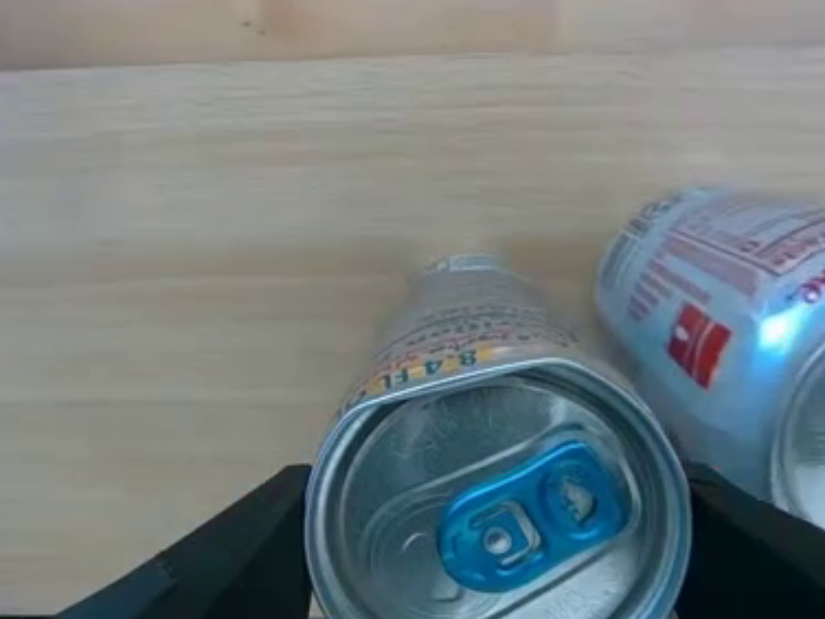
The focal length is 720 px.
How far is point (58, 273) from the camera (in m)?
0.235
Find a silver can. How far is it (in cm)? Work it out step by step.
Position in the image: (496, 503)
Opposite edges: (346, 408), (670, 606)
Span in pixels = √((670 − 346)² + (606 − 408)²) = 380 px
Actual span ≈ 5.0 cm
Depth = focal length × actual span / span in pixels = 720 × 5.0 / 380 = 9.5 cm
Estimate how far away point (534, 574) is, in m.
0.096
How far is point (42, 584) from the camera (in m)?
0.277
